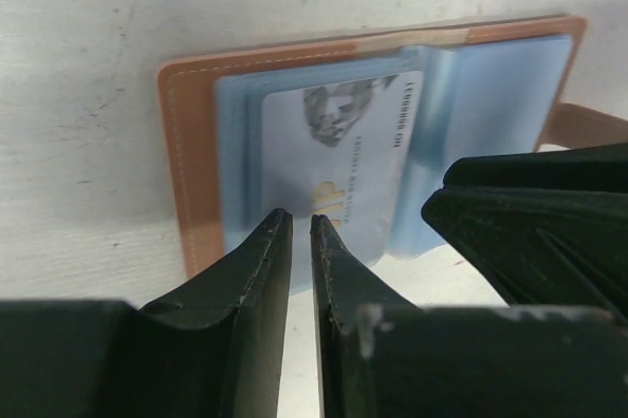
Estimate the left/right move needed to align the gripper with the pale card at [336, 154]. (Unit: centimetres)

right by 1 centimetre

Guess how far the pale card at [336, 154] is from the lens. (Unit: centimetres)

around 15 centimetres

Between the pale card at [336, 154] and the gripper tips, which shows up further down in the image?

the gripper tips

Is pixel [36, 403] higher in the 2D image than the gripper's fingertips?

no

